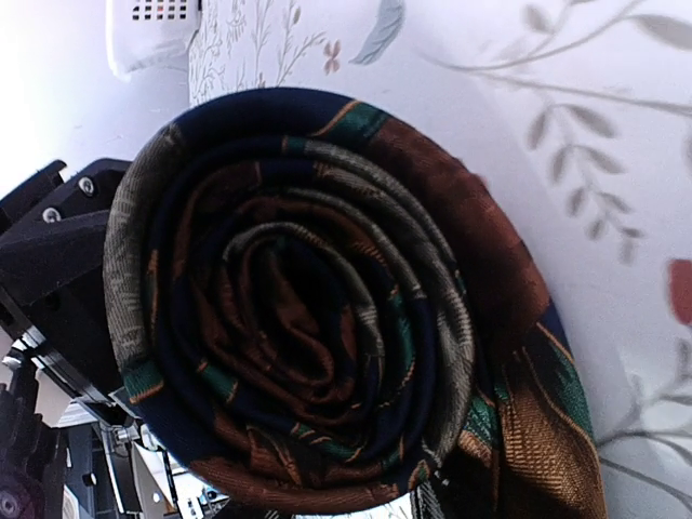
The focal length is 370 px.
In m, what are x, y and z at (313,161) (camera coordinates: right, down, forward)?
(-0.006, -0.016, 0.061)

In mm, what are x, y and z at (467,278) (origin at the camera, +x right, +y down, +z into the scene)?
(21, 4, 62)

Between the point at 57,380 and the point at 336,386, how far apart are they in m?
0.121

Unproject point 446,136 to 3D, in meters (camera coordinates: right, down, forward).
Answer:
(0.021, -0.025, 0.073)

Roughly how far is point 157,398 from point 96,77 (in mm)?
661

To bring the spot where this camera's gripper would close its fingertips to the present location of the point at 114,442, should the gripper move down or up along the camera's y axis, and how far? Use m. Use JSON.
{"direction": "down", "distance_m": 0.473}

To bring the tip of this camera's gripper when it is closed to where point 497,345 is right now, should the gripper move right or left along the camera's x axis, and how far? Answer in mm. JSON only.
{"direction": "right", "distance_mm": 24}

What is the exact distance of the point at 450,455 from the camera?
0.204 feet

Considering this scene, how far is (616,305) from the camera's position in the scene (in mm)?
46

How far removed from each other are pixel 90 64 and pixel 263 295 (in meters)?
0.659

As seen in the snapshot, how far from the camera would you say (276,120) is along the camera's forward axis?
58 mm

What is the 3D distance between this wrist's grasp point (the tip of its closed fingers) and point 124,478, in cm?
107.0

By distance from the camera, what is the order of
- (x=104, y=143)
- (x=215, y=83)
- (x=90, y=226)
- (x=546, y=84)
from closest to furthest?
(x=546, y=84) → (x=90, y=226) → (x=215, y=83) → (x=104, y=143)

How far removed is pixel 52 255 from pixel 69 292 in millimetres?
25

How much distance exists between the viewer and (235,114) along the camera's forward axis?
0.180 ft

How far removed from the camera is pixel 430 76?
73mm

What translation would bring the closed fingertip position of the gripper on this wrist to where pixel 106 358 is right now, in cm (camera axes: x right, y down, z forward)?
(-8.4, -1.7, 1.2)

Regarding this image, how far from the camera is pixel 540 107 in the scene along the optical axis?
0.170 feet

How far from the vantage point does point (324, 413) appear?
0.059m

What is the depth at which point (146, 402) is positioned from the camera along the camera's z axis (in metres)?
0.046

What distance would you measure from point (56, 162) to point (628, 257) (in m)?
0.181

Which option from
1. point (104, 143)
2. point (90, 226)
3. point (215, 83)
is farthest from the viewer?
point (104, 143)

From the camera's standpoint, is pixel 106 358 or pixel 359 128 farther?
pixel 106 358

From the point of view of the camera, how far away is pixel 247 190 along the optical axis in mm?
60

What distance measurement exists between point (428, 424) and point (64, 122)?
0.691 m

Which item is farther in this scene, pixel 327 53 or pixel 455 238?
pixel 327 53

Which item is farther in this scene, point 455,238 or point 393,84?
point 393,84
